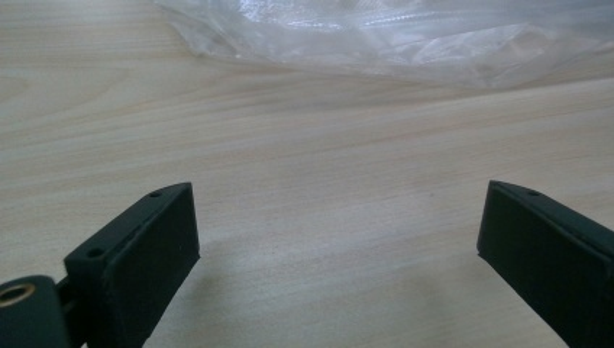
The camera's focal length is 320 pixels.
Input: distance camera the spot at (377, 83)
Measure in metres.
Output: About 0.162 m
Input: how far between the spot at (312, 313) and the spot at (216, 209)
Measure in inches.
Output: About 2.0 in
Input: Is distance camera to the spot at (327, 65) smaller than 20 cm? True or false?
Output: True
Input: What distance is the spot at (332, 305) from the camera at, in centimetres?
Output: About 10.8 cm
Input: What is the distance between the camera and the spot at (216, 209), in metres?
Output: About 0.121 m
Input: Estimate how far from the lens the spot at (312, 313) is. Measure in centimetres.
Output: About 10.6 cm
